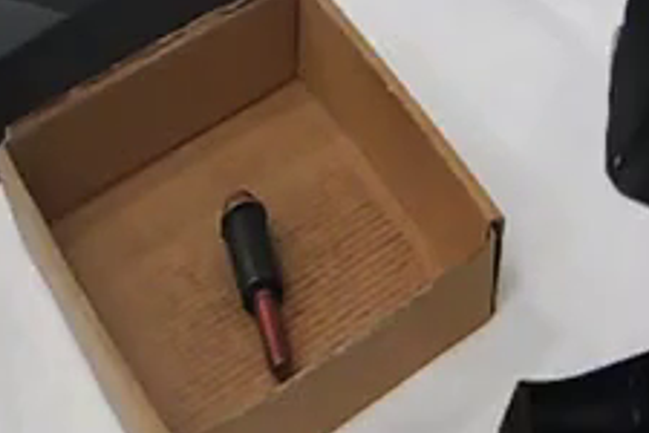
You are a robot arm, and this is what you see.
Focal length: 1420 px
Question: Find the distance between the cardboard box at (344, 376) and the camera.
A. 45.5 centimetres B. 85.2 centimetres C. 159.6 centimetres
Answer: A

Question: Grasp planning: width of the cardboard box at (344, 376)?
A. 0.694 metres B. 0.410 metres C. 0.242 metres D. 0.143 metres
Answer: D

